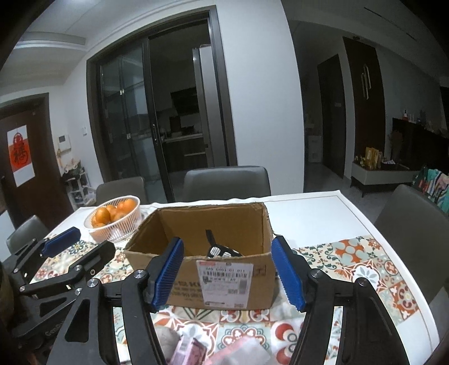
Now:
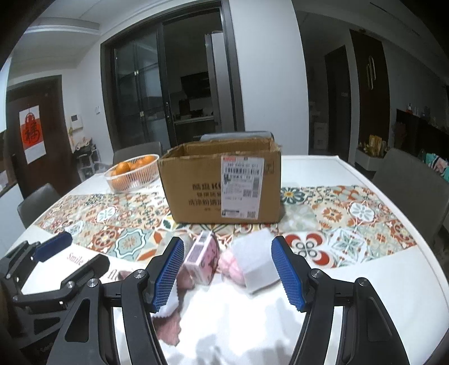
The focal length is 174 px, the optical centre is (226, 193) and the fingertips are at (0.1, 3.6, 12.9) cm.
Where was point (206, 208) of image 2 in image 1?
[186, 298]
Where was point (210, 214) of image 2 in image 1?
[192, 303]
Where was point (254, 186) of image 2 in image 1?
[241, 286]
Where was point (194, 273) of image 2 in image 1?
out of view
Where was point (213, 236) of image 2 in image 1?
[195, 342]
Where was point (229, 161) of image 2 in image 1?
[207, 266]
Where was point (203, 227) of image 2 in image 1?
[186, 311]
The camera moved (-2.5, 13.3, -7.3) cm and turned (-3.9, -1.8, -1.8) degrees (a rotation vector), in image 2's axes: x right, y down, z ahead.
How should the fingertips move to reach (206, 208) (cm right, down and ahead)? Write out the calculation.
Same point in image 1: (186, 298)
Lens distortion: too large to triangulate
Depth by eye ~ 34.3 cm
Right of the camera ~ -4.1 cm
Down from the camera ~ 2.9 cm
Offset = (right, down, depth) - fingertips = (-4.1, 2.9, 34.3) - (0.1, 3.6, 12.9) = (-4.2, -0.7, 21.4) cm
Between the fingers? no
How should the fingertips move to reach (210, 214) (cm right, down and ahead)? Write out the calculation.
Same point in image 1: (192, 303)
Lens distortion: too large to triangulate
Depth by eye ~ 35.0 cm
Right of the camera = (x - centre x) * depth / focal length = (210 - 226) * 35.0 / 174 = -3.2 cm
Down from the camera = (y - centre y) * depth / focal length = (214 - 193) * 35.0 / 174 = 4.2 cm
Offset = (right, down, depth) - fingertips = (-3.2, 4.2, 35.0) - (0.1, 3.6, 12.9) = (-3.3, 0.6, 22.1) cm
Between the fingers? no
